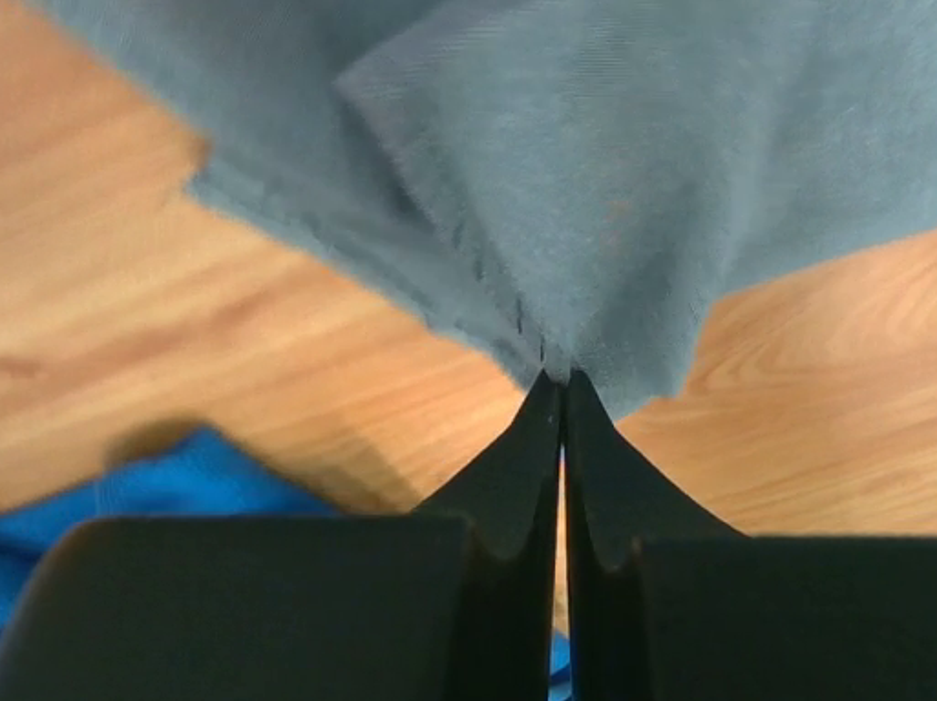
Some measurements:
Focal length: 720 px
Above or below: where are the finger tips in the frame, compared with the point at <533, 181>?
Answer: below
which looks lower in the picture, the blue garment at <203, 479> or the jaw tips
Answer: the blue garment at <203, 479>
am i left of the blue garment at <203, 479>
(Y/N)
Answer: N
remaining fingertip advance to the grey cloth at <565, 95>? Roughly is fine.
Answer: approx. 4 cm
